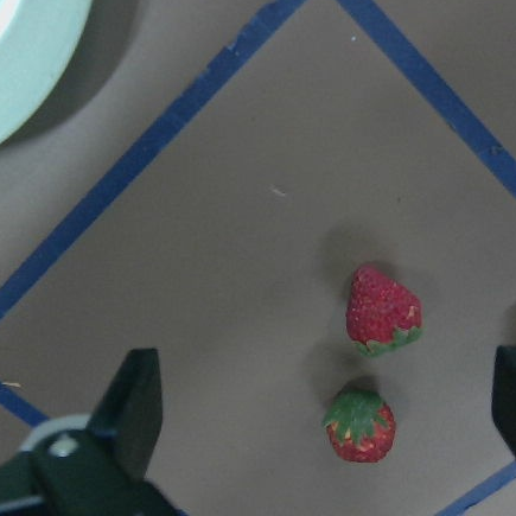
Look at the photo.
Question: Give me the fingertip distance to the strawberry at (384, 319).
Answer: About 6.7 cm

